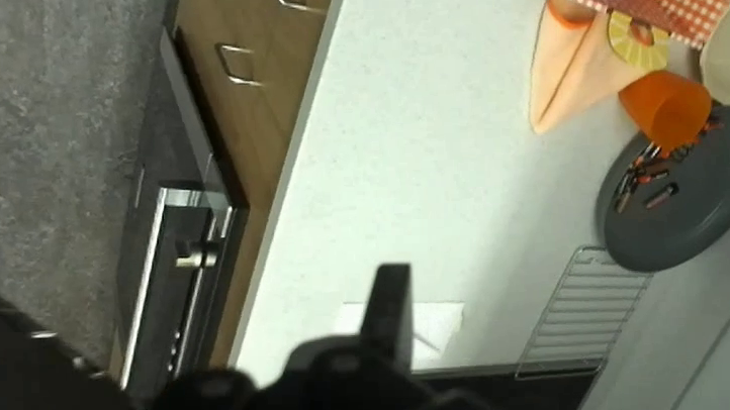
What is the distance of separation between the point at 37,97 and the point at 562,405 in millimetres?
1185

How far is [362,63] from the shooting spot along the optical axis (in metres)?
0.688

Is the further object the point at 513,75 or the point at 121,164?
the point at 121,164

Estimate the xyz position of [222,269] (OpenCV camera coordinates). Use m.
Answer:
(-0.175, 0.080, 0.965)

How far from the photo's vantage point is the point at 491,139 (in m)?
0.784

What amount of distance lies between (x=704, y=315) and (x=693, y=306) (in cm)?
2.2

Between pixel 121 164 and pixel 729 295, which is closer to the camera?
pixel 729 295

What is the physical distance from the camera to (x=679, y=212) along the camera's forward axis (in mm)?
930

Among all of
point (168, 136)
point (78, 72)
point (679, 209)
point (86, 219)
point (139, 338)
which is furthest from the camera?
point (86, 219)

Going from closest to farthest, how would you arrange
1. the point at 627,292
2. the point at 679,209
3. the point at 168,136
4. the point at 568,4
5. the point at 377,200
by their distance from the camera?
the point at 568,4, the point at 377,200, the point at 679,209, the point at 627,292, the point at 168,136

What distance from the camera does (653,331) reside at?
3.515ft

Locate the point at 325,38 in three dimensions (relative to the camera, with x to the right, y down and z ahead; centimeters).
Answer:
(-3.5, -15.1, 68.1)

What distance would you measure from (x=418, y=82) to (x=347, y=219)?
0.166 metres

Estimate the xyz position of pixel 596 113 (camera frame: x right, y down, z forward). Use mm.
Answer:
(261, -104, 812)

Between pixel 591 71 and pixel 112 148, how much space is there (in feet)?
4.067

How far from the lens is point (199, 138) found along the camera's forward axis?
1.080 meters

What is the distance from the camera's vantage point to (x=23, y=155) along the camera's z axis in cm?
165.3

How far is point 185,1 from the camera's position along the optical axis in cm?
135.3

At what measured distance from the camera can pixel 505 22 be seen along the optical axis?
0.707 meters

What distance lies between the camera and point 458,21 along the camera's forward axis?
0.691 meters

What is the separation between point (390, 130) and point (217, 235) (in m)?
0.338

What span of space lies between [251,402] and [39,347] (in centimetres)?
14.0

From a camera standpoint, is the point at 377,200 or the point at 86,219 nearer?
the point at 377,200
